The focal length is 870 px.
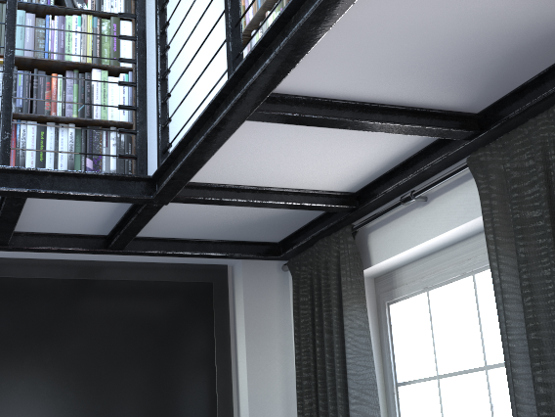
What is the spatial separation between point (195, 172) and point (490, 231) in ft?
3.31

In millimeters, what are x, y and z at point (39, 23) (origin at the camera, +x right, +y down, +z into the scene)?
(-1136, -879, 4045)

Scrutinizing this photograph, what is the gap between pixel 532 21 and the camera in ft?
7.39

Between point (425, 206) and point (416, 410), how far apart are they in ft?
2.83

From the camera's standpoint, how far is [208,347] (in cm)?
433

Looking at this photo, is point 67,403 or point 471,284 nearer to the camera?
point 471,284

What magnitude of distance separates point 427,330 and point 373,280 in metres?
0.46

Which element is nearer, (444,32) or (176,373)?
(444,32)

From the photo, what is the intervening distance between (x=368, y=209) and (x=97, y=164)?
4.20ft

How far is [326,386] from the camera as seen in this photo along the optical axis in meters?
3.78

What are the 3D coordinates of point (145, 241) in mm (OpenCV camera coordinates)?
(-641, 158, 4182)

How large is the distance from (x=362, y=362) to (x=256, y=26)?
1836mm

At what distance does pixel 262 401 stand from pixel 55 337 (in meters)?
1.04

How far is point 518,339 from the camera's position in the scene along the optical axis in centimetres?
257

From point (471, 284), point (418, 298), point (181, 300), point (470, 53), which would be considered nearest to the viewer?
point (470, 53)

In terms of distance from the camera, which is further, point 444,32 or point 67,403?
point 67,403

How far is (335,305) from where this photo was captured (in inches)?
145

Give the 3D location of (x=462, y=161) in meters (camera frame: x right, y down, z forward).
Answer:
(0.65, -0.17, 3.07)

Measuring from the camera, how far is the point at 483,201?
2.80 metres

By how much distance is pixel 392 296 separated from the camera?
3.72 m

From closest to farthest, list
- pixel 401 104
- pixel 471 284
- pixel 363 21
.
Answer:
pixel 363 21
pixel 401 104
pixel 471 284

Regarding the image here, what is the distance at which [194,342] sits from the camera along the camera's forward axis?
4.32 metres

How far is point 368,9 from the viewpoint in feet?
7.00
